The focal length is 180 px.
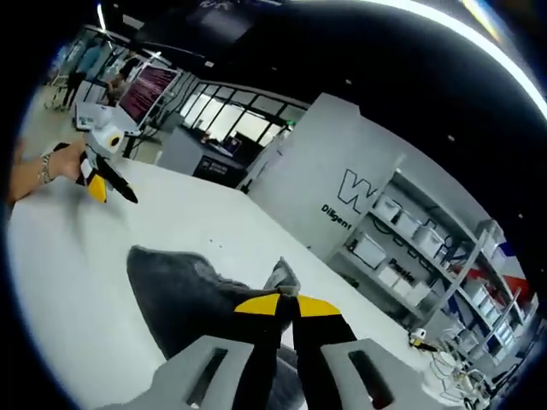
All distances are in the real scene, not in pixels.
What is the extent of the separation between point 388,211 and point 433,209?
28.52 inches

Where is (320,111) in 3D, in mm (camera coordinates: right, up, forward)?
(600, 1678, 2607)

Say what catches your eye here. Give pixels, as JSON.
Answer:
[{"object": "fabric", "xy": [212, 301]}]

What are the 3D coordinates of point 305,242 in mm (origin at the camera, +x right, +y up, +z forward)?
(334, -442, 2719)

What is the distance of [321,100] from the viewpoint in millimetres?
2588

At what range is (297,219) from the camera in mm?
2779

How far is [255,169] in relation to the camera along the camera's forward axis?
2612 mm

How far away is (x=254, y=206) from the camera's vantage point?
1083 mm

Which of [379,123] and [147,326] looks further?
[379,123]

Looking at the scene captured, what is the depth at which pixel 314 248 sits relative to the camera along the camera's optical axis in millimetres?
2653

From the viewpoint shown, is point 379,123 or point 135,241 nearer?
point 135,241

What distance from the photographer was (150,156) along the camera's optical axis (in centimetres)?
265.8

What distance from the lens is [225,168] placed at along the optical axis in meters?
2.492

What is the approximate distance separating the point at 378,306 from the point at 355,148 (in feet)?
7.981

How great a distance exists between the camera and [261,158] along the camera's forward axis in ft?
8.434

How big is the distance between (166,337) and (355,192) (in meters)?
2.663

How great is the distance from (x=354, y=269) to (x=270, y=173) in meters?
1.962
